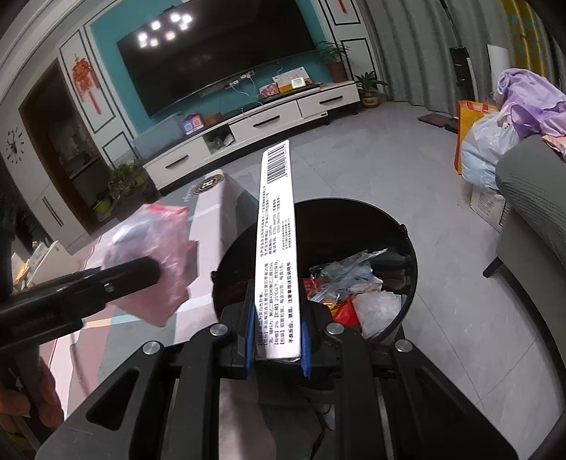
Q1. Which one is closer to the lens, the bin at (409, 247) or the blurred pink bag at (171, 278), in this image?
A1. blurred pink bag

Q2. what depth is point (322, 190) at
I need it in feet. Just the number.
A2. 3.6

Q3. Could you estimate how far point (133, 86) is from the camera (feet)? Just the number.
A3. 4.7

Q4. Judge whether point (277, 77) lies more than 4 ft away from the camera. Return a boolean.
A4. True

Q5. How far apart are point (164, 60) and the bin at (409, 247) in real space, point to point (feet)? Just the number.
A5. 7.4

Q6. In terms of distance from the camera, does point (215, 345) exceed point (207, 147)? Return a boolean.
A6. False

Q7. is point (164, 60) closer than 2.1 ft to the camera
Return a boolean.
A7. False

